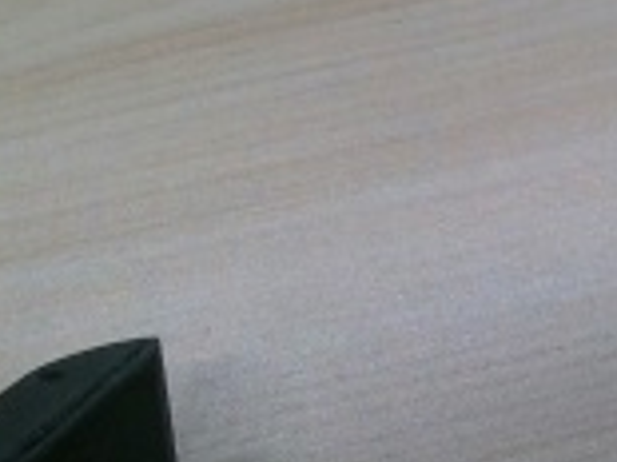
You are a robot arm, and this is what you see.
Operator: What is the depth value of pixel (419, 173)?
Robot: 121 millimetres
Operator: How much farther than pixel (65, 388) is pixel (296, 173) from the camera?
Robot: 46 millimetres
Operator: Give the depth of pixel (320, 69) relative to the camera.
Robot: 134 millimetres
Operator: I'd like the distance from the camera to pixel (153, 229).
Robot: 125 millimetres
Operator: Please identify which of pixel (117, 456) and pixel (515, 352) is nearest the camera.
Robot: pixel (117, 456)
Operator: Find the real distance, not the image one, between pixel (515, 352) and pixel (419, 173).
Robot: 30 millimetres
